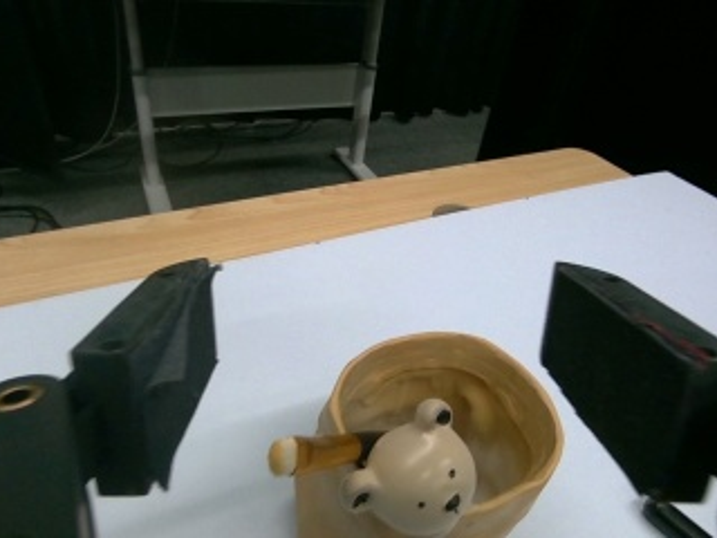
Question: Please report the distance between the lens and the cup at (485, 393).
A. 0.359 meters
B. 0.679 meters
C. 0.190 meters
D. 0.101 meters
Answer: C

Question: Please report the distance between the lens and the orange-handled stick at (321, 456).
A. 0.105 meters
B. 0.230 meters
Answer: A

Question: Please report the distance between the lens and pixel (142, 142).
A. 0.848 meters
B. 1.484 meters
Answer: B

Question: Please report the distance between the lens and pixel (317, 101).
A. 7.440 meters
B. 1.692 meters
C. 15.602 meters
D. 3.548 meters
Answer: B

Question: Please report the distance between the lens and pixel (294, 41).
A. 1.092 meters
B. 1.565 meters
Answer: B

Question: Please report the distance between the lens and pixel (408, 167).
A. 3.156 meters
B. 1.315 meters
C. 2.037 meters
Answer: C

